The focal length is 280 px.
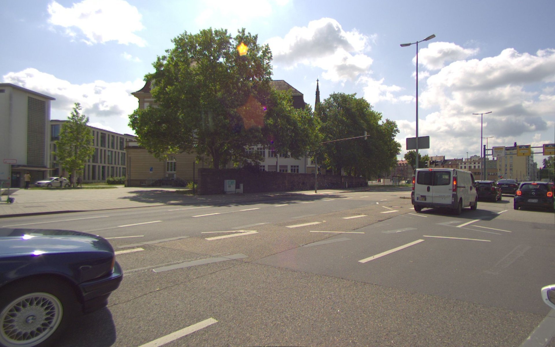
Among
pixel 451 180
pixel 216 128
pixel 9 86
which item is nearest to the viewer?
pixel 451 180

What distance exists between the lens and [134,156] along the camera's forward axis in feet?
146

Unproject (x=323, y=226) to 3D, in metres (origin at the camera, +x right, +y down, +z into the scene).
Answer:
(1.29, 1.45, 8.41)

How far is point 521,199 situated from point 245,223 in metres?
15.3

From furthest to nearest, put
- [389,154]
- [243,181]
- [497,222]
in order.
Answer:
1. [389,154]
2. [243,181]
3. [497,222]

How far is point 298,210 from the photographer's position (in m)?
12.4

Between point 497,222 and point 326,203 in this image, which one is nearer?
point 497,222

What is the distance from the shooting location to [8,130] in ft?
121

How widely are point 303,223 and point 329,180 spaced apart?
4011 centimetres

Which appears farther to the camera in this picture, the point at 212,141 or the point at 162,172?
the point at 162,172

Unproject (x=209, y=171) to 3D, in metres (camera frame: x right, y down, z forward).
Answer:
(-6.50, -0.32, 26.37)

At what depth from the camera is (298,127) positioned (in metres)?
28.6

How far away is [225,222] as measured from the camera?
9.36 metres

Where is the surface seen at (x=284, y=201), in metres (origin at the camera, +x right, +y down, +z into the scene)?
(0.33, 1.57, 18.06)

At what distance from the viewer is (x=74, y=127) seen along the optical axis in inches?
1234

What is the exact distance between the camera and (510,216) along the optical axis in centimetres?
1142

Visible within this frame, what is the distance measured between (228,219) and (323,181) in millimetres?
35369

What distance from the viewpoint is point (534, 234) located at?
25.1ft

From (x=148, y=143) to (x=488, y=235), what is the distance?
27.5 meters

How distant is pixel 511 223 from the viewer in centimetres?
928

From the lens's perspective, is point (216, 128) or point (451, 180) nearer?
point (451, 180)

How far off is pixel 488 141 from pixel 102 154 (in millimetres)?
82595

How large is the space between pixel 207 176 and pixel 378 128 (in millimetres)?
41947
